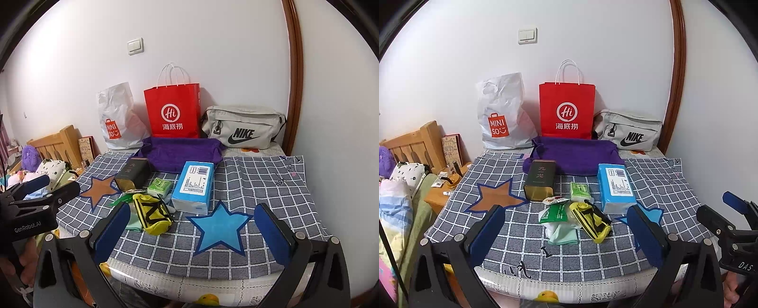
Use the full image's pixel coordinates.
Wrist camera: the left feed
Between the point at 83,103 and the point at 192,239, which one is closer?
the point at 192,239

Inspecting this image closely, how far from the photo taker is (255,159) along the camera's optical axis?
0.552 metres

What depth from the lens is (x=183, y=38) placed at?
511 mm

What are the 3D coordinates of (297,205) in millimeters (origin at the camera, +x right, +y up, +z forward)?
(311, -130, 337)

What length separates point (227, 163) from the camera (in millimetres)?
537

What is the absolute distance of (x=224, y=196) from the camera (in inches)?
16.19

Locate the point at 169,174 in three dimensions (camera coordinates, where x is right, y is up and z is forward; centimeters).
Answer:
(-8.1, -4.6, 51.2)

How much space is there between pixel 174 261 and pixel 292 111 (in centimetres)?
80.5

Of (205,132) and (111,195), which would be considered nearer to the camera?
(111,195)

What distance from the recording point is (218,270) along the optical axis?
0.768 ft

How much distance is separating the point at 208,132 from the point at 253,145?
0.214 metres

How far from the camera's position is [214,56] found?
551 millimetres

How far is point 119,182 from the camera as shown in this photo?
42.3cm

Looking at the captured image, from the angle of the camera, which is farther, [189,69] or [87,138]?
[87,138]

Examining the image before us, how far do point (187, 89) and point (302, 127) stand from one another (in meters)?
0.582

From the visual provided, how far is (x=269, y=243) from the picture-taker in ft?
0.261

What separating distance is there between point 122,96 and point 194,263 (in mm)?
646

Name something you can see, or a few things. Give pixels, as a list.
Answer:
- purple plush toy (30, 155)
